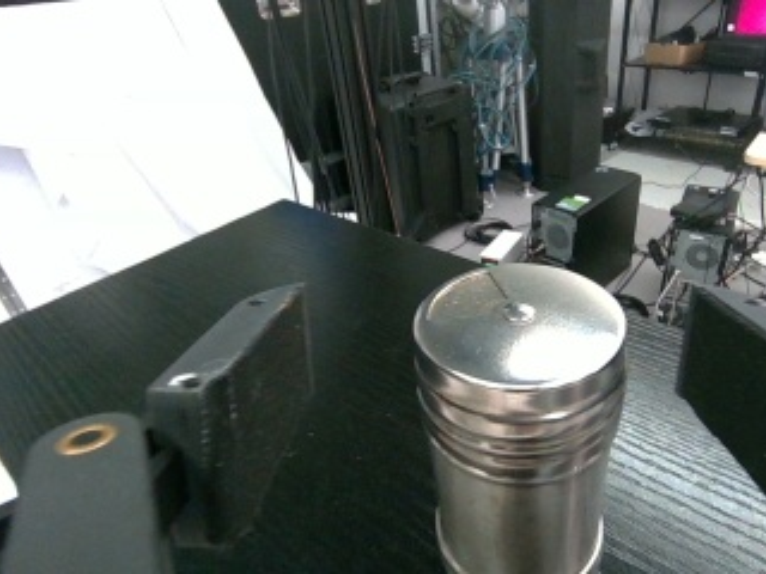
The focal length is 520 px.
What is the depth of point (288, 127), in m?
1.939
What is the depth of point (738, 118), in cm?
264.0
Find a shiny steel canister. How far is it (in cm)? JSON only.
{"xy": [518, 405], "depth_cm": 8.6}
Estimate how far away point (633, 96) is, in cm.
306.6
